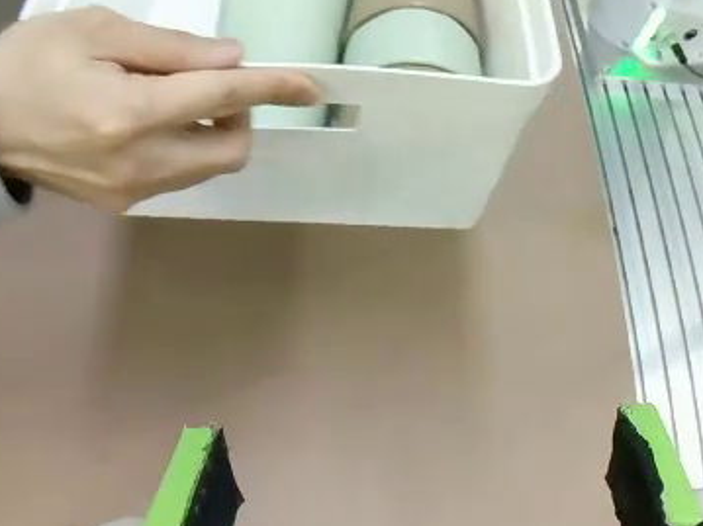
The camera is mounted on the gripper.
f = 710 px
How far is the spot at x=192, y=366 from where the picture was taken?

0.532 m

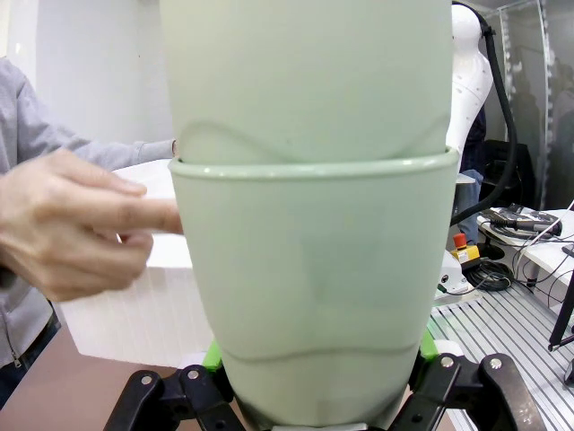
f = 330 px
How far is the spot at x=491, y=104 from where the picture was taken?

3.027 m

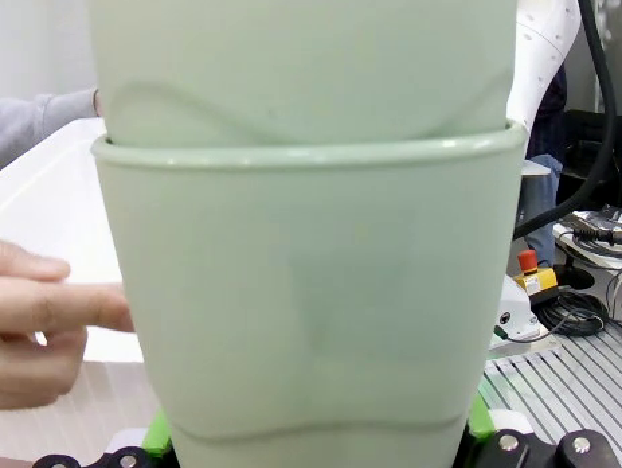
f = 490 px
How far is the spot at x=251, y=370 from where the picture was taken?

0.072 m

